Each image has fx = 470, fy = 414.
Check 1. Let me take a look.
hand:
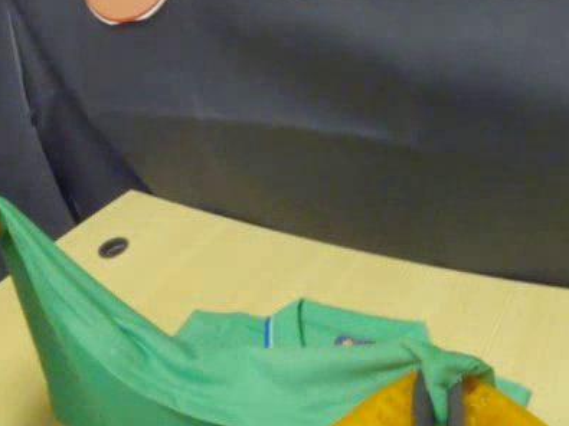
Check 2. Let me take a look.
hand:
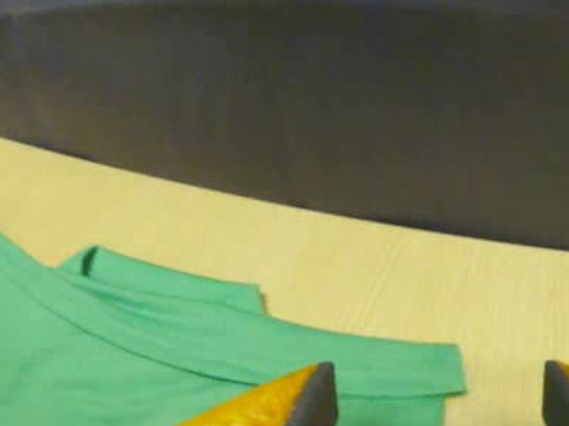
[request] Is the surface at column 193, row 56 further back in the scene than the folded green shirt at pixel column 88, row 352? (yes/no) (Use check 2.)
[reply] Yes.
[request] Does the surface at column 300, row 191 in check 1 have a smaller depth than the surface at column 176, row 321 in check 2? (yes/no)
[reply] No.
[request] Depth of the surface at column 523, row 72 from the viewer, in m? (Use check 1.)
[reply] Around 0.322 metres.
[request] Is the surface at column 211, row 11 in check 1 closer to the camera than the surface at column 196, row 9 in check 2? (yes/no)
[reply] No.
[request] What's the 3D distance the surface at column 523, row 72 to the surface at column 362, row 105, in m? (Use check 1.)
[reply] Around 0.166 metres.
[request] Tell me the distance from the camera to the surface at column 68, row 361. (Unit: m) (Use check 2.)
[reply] Around 0.257 metres.
